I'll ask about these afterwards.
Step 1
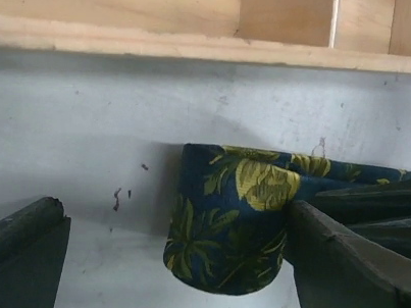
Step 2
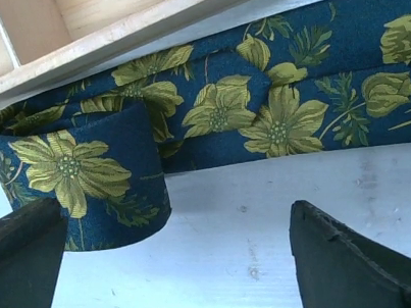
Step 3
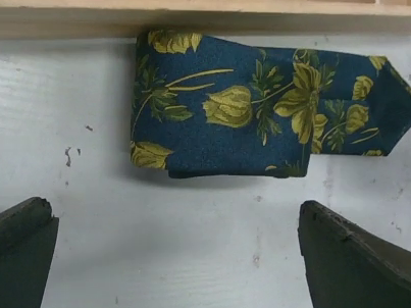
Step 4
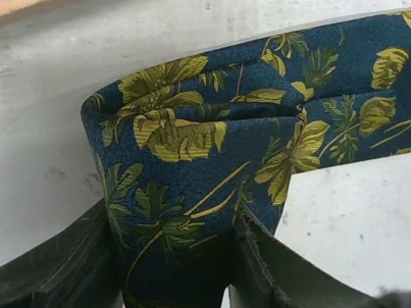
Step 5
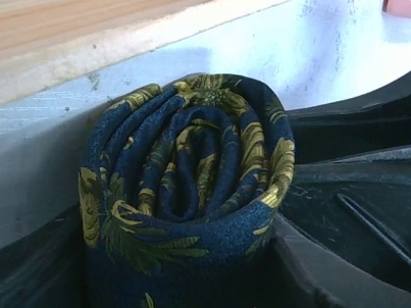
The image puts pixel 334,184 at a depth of 17 cm.
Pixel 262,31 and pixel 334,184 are 9 cm apart.
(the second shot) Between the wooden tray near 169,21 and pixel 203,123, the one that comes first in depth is the wooden tray near 169,21.
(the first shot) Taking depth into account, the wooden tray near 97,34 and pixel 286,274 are 18 cm apart.
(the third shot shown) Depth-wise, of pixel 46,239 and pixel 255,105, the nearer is pixel 46,239.
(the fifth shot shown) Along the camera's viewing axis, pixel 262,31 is 22 cm out.
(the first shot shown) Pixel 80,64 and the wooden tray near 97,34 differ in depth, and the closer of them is the wooden tray near 97,34.
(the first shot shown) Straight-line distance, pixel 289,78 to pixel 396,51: 7 cm.
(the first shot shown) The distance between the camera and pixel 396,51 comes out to 24 cm.
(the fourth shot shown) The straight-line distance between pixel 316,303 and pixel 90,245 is 5 cm.
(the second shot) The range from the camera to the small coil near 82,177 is 16 cm.
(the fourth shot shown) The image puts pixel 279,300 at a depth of 7 cm.
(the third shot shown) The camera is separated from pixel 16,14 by 15 cm.
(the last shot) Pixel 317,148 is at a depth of 22 cm.
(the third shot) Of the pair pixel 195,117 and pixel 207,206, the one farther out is pixel 207,206.
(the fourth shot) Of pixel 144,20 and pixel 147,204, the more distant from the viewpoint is pixel 144,20.
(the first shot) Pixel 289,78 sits 21 cm from the camera.
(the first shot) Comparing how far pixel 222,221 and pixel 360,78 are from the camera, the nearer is pixel 222,221.
